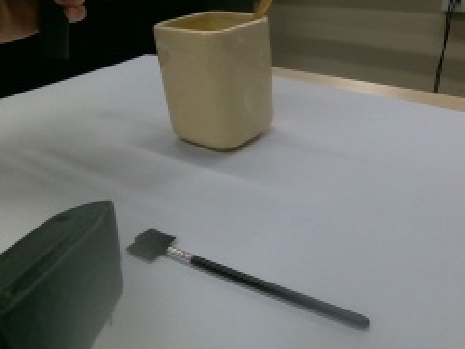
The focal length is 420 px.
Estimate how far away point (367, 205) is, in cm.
30.9
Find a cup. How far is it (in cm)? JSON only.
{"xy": [217, 78], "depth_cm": 34.9}
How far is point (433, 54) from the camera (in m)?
1.45
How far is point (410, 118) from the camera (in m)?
0.44
